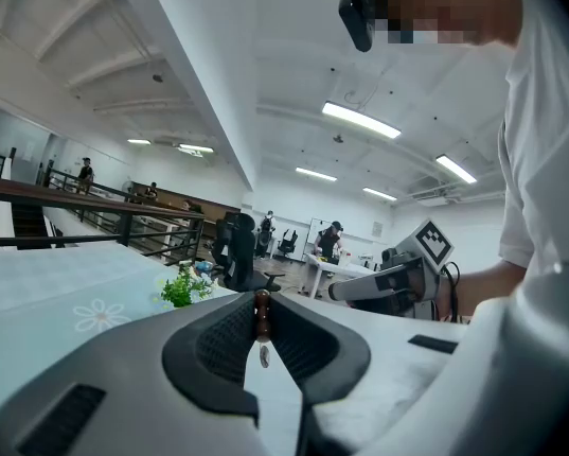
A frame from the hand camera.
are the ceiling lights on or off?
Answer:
The ceiling lights are on.
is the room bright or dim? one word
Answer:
Bright
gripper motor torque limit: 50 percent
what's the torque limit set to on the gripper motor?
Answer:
The gripper motor torque limit is set to 50 percent.
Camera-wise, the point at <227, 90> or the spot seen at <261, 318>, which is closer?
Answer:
The spot seen at <261, 318>
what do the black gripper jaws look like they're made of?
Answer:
They look like black plastic or rubber with a textured inner surface.
